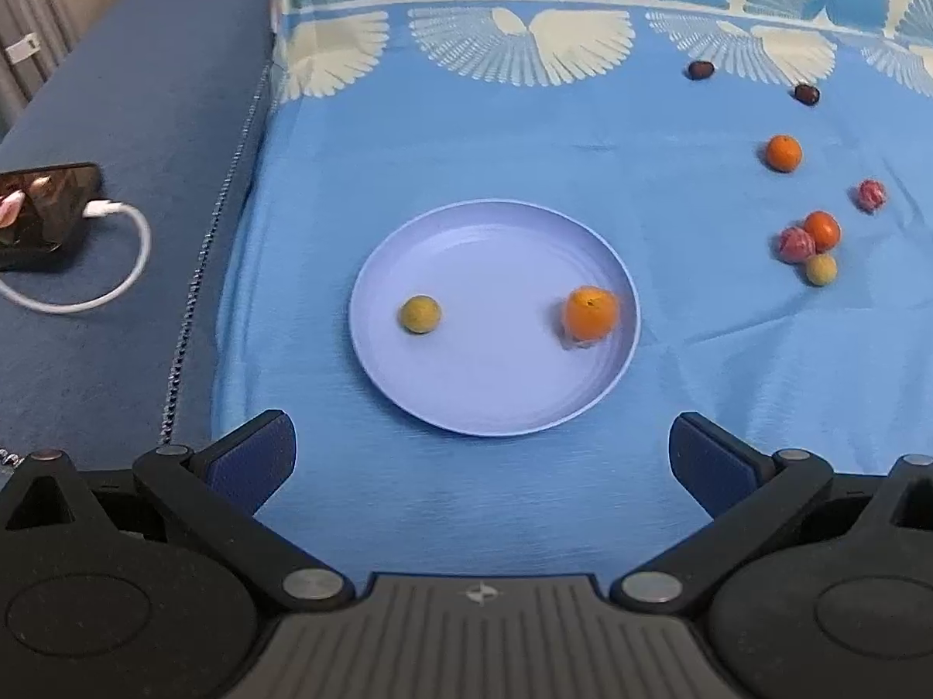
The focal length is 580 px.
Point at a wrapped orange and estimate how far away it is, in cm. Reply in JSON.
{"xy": [591, 312], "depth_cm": 37.5}
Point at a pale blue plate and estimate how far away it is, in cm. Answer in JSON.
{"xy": [495, 402], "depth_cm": 36.6}
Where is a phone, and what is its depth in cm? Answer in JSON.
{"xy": [0, 216], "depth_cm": 25.1}
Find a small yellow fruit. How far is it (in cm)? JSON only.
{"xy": [419, 314], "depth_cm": 39.1}
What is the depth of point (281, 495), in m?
0.322
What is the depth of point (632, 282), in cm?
39.8
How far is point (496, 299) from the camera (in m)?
0.417
